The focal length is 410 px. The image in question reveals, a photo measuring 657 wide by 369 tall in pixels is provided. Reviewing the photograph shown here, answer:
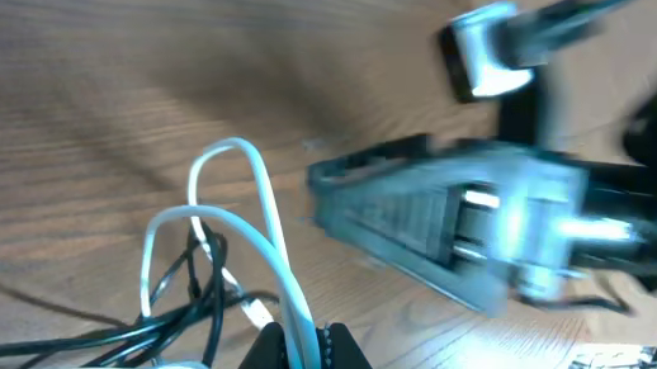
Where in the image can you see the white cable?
(266, 214)

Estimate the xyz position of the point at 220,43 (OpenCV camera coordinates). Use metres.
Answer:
(-0.116, -0.150, 0.440)

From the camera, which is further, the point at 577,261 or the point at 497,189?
the point at 577,261

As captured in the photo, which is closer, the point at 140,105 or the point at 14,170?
the point at 14,170

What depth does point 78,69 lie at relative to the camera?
13.46 inches

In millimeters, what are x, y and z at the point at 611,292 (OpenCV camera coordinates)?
(529, 202, 783)

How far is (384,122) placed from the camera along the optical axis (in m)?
0.581

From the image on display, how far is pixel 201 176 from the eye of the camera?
0.388m

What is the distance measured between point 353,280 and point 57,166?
0.318 meters

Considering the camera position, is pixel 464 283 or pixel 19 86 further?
pixel 19 86

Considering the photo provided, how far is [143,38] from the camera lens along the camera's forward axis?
38.7cm

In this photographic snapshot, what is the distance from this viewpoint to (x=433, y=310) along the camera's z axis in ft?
1.806

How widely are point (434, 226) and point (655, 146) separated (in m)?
0.116

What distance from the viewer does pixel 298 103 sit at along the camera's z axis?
490 mm

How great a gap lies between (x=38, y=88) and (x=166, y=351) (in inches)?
9.37

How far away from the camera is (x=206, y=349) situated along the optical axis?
1.144 ft

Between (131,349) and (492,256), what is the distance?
0.947ft

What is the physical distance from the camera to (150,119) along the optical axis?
0.371m
